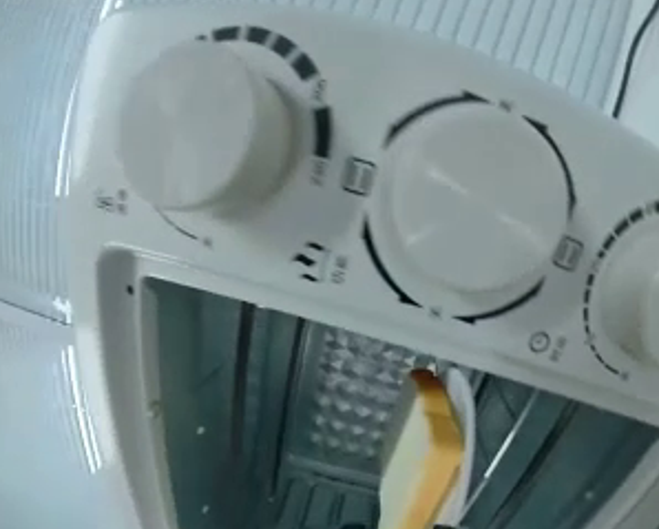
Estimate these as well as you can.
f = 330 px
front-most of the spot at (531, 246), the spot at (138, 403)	The spot at (531, 246)
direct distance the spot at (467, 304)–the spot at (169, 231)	8cm
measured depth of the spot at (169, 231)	9cm
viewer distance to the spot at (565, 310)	8cm
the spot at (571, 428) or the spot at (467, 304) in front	The spot at (467, 304)
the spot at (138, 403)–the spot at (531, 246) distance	14cm
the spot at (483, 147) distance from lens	7cm
